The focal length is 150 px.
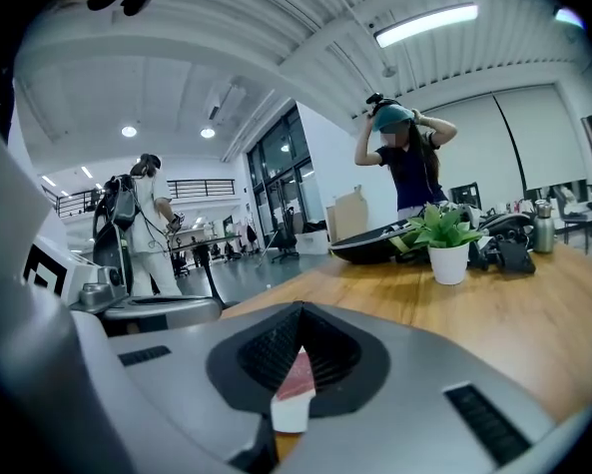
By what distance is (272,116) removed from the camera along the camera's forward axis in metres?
3.79

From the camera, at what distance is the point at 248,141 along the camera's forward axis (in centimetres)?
472.7

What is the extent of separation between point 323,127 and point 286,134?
150.8 cm

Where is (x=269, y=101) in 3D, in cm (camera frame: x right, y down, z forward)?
(-80.0, -382.3, 336.4)

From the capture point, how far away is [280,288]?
1.838ft

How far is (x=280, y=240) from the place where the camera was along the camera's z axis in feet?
11.67

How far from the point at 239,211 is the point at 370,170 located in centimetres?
492.5

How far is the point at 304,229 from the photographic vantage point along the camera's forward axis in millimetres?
3741

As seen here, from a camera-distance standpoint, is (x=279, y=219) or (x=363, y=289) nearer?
(x=363, y=289)

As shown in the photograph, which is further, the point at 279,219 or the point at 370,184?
the point at 279,219

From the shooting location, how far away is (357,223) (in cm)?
286.7

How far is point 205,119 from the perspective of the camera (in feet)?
12.00

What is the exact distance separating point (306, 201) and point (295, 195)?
1.511 feet

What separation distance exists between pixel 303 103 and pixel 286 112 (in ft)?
9.62

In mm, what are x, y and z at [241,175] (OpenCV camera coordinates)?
(-2144, -2389, 5447)

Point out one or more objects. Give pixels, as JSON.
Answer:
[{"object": "meat", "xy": [296, 376]}]

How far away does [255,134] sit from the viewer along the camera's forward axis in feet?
14.53

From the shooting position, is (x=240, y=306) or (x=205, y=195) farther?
(x=205, y=195)
